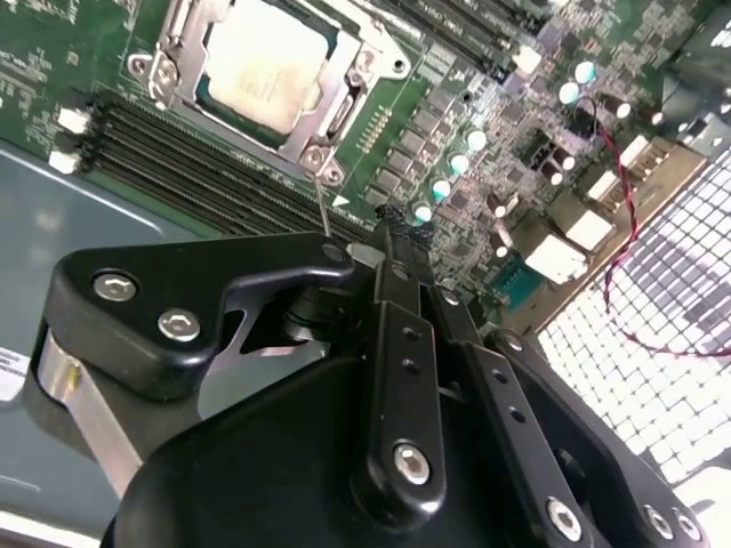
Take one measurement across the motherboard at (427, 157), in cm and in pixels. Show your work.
Actual size ≈ 26.3 cm
Edges: (46, 157), (663, 157)
Size in pixels = 663 − 46 = 617 px
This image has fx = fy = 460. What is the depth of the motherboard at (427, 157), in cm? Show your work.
Depth = focal length × actual size ÷ size in pixels = 460 × 26.3 ÷ 617 = 19.6 cm
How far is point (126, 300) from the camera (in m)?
0.07
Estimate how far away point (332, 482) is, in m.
0.06
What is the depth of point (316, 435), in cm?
6.8
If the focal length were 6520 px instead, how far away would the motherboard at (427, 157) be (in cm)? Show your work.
Depth = focal length × actual size ÷ size in pixels = 6520 × 26.3 ÷ 617 = 277.9 cm
